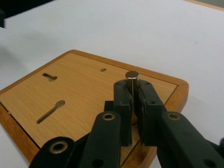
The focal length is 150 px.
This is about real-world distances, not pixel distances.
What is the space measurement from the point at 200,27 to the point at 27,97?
0.295 meters

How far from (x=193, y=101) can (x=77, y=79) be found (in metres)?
0.141

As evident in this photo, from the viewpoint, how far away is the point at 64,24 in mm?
311

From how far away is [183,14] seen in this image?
0.299 metres

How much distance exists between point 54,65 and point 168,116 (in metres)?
0.179

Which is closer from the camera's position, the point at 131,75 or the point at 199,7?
the point at 131,75

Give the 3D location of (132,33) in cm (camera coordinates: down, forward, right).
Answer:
(-9.2, 27.3, 3.8)

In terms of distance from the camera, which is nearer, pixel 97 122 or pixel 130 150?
pixel 97 122

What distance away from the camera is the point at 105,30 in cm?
28.6

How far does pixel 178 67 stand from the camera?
8.29 inches

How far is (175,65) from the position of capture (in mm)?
214

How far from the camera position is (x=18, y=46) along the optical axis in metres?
0.277

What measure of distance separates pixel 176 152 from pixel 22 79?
201mm

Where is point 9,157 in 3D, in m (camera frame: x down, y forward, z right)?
(0.074, 0.157, -0.103)

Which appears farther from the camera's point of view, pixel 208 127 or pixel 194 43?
pixel 194 43

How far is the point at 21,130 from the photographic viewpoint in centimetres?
14.3

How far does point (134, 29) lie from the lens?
0.920 feet
